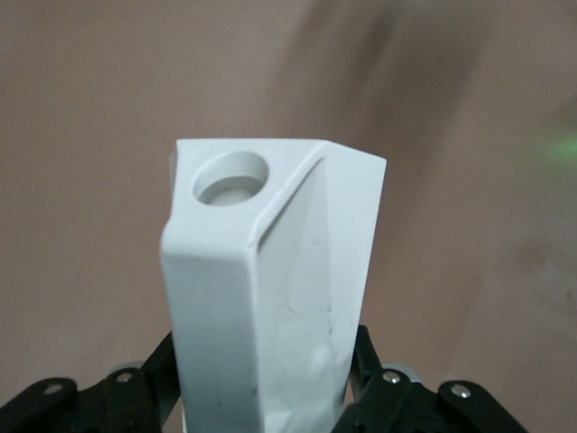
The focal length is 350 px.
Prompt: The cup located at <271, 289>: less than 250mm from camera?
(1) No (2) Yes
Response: 2

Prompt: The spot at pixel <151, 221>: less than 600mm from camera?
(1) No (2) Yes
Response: 2

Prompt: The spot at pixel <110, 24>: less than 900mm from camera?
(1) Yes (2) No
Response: 1

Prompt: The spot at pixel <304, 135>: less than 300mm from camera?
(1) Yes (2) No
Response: 2

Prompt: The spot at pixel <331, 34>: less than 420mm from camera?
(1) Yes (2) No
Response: 2

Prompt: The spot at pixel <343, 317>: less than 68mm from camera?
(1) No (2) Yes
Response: 1

